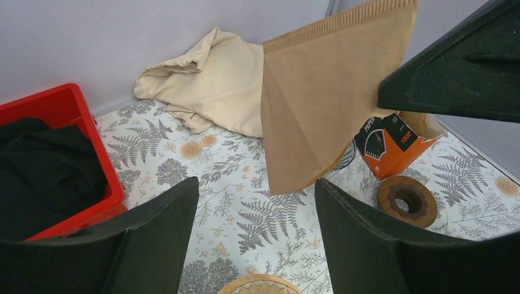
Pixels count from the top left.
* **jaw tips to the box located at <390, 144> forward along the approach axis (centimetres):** 21
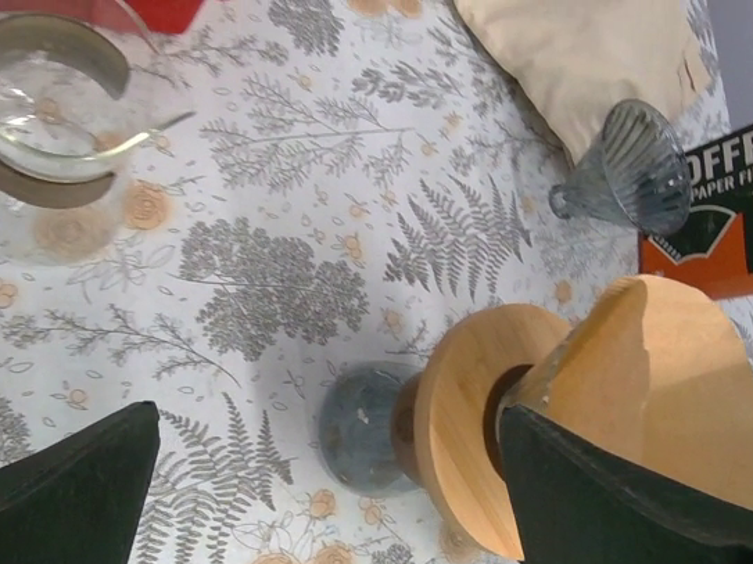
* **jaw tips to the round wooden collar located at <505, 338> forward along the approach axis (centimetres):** 10
